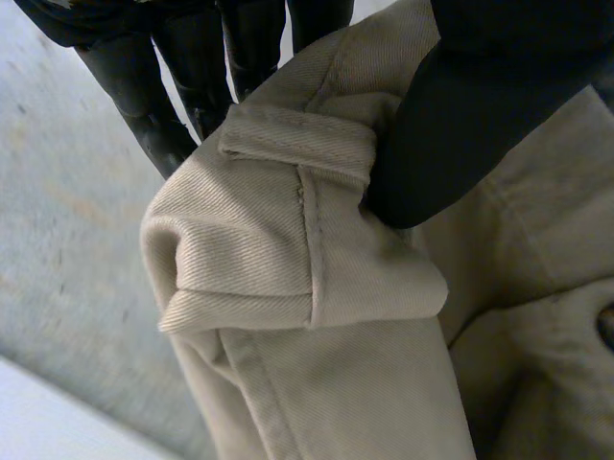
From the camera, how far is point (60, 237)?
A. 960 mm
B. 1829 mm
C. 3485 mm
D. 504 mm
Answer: D. 504 mm
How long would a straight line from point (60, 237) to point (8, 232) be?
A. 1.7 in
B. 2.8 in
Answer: B. 2.8 in
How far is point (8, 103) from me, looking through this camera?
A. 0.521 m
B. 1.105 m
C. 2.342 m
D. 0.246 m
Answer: A. 0.521 m
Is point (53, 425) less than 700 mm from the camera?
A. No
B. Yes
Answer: B. Yes
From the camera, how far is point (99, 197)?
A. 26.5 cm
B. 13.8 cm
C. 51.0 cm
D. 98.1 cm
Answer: C. 51.0 cm
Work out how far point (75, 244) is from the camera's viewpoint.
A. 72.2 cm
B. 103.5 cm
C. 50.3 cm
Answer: C. 50.3 cm
